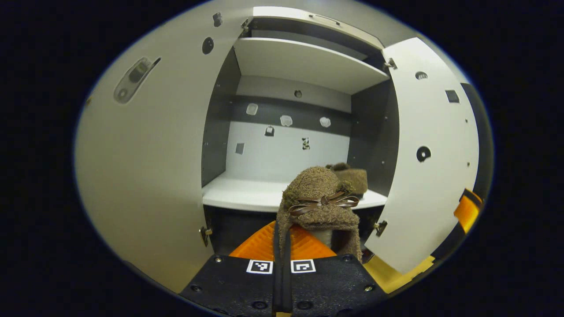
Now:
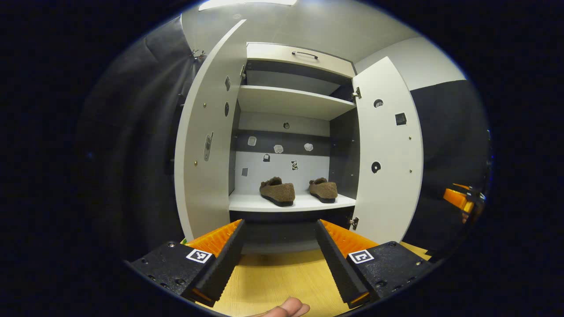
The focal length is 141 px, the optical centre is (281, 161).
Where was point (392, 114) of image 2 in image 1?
[441, 89]
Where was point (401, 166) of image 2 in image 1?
[457, 156]
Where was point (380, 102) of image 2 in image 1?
[423, 74]
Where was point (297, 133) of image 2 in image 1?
[311, 103]
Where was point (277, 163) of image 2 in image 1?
[284, 139]
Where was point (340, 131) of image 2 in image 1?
[367, 107]
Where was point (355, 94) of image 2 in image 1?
[388, 64]
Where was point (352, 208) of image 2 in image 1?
[381, 207]
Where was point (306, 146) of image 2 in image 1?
[321, 120]
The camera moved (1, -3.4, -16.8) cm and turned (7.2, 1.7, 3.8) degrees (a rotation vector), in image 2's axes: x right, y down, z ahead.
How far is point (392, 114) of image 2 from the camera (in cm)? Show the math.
Match in image 1: (441, 89)
Lens distortion: too large to triangulate
Depth ≈ 29.4 cm
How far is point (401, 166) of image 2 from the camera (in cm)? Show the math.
Match in image 1: (457, 156)
Lens distortion: too large to triangulate
Depth ≈ 27.4 cm
